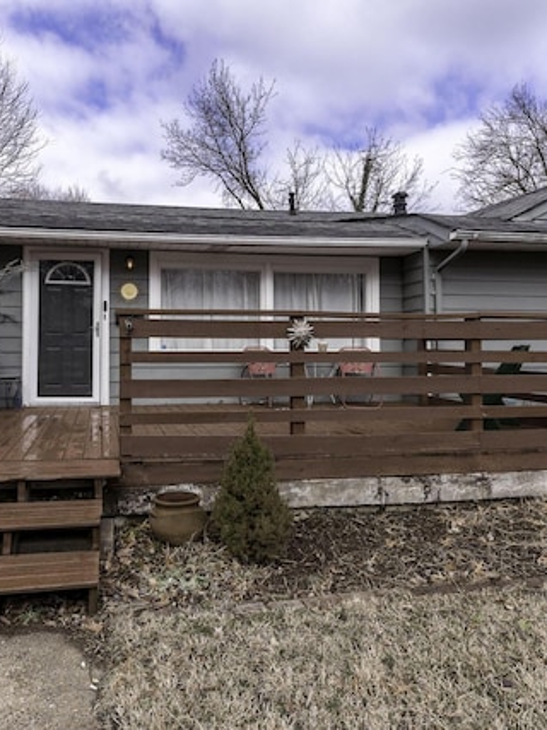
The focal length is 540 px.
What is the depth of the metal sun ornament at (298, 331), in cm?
375.2
